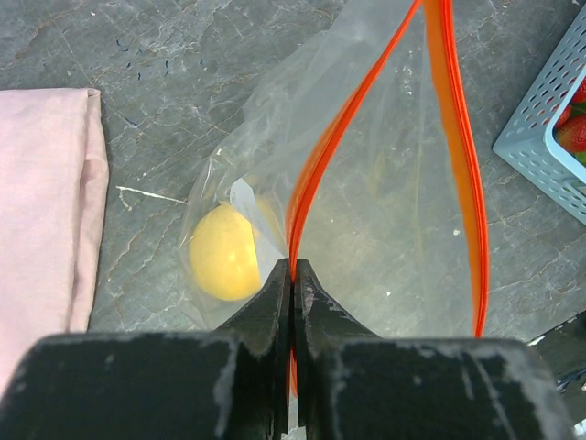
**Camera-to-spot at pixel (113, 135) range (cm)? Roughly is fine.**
approximately 33 centimeters

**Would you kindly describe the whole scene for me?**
A clear plastic bag with a yellow, rounded item inside lies on a dark grey, marked surface beneath a black and orange gripper. A folded pale pink cloth is on the left. On the right is part of a light blue perforated basket with something red and green inside.

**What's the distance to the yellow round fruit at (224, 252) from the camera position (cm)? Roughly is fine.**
approximately 29 centimeters

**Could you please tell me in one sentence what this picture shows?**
It shows a black gripper with orange-edged fingers over a clear plastic bag holding something yellow and rounded, on a dark grey surface.

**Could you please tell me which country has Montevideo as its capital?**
Uruguay

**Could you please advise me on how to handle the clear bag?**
Please grip the loose plastic gently and lift slowly, so that the contents don't get squashed or fall out.

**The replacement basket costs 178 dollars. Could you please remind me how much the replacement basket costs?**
The replacement basket costs 178 dollars.

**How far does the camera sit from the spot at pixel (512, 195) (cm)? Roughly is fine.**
approximately 39 centimeters

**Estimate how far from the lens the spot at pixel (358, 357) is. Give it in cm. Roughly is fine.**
approximately 3 centimeters

